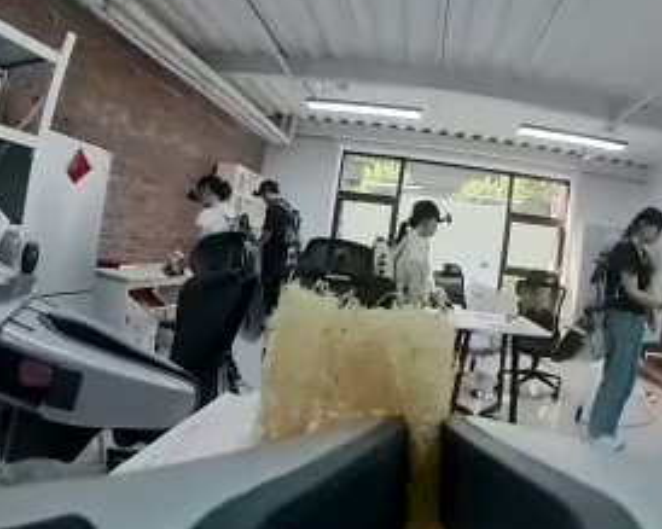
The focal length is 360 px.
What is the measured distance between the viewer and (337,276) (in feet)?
4.88

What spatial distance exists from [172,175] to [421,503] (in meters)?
3.96

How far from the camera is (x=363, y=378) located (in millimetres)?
109

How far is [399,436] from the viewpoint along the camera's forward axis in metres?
0.10

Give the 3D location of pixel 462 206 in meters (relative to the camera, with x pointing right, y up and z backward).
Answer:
(1.574, 0.705, -4.136)

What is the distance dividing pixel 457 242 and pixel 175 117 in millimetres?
3400

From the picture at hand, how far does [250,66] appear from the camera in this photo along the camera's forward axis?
332.5 cm

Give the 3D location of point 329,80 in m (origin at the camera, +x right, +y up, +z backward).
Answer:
(-0.068, 1.692, -3.173)

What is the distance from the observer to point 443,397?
9.8 centimetres

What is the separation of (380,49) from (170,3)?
5.906 feet

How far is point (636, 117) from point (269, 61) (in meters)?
3.57

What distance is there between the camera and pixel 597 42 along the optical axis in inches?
72.07

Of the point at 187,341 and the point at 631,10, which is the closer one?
the point at 187,341

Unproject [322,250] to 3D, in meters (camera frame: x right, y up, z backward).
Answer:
(-0.036, 0.060, -1.518)

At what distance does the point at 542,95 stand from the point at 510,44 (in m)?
0.71

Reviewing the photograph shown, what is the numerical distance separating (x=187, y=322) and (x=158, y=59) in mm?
2667

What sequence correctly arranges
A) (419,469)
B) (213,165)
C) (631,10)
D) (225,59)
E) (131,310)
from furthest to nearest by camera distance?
(213,165)
(225,59)
(131,310)
(631,10)
(419,469)

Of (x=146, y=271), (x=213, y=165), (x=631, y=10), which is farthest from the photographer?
(x=213, y=165)

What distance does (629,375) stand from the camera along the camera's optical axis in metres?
1.77

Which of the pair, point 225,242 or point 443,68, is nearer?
point 225,242

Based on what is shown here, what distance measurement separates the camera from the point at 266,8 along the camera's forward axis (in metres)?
2.51

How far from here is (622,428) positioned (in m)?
2.00

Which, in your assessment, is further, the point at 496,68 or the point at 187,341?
the point at 496,68
